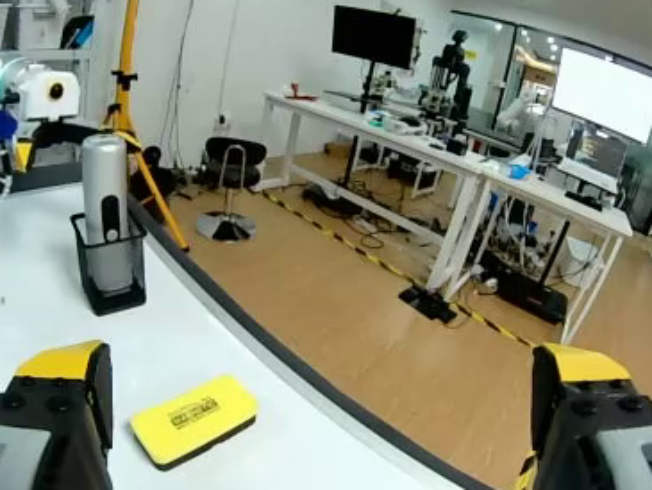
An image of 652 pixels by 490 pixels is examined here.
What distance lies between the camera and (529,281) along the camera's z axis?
7.130ft

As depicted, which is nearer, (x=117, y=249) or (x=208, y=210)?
(x=117, y=249)

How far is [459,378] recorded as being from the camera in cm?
147.0

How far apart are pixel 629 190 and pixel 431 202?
3.502m

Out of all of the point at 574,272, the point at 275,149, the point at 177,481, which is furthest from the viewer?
the point at 275,149

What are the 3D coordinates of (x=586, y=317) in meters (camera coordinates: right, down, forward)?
(1.693, 0.542, 2.015)

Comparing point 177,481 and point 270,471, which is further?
point 270,471

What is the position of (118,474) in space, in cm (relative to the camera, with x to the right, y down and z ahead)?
(-16.4, 19.5, 23.1)

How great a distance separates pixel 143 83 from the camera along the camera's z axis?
2.237 meters

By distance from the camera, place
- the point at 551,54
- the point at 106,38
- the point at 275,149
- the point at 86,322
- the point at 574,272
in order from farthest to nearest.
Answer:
1. the point at 551,54
2. the point at 275,149
3. the point at 574,272
4. the point at 106,38
5. the point at 86,322

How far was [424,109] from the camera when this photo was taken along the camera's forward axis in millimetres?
2868

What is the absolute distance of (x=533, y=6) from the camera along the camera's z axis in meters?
4.011

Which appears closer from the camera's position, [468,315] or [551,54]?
[468,315]

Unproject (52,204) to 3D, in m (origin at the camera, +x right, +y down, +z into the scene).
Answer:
(-0.489, -0.052, 0.544)

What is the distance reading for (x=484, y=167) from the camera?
1.679 metres

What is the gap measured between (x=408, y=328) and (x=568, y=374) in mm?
1729

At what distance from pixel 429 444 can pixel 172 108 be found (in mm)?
2644

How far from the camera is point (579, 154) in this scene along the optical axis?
1697mm

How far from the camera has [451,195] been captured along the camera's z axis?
12.003ft

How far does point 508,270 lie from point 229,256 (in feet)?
5.751

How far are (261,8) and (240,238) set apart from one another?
196.3 cm

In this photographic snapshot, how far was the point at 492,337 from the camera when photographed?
174.5 cm

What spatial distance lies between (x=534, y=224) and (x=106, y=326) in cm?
316.6
